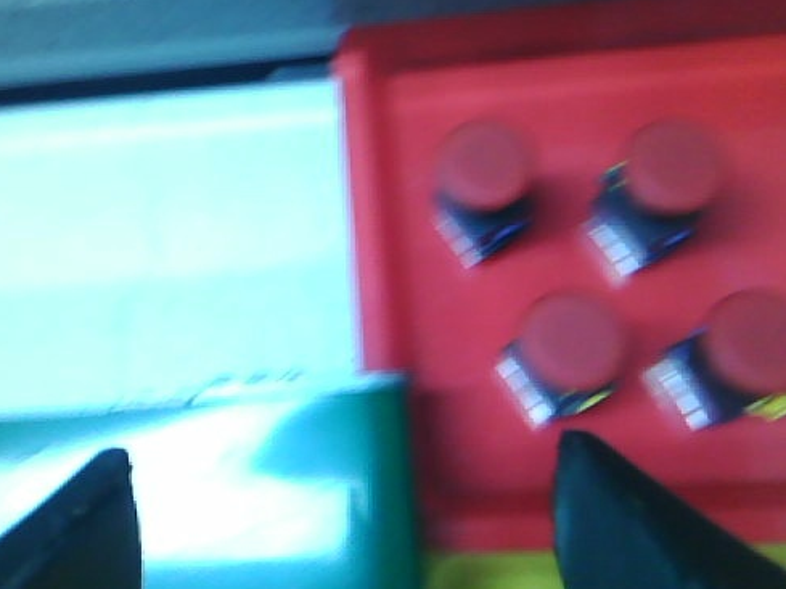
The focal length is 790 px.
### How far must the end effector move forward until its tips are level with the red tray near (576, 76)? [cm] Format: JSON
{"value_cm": 30.8}

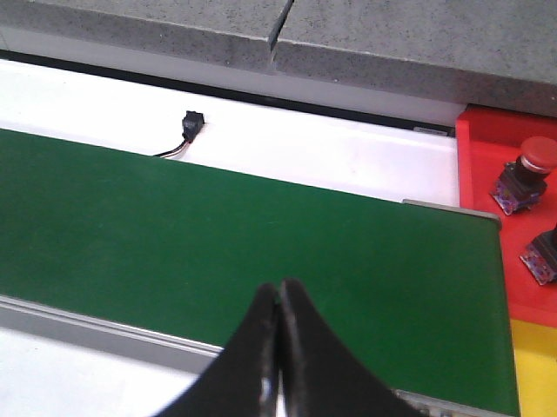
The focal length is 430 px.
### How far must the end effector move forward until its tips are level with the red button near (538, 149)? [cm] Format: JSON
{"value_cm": 28.1}

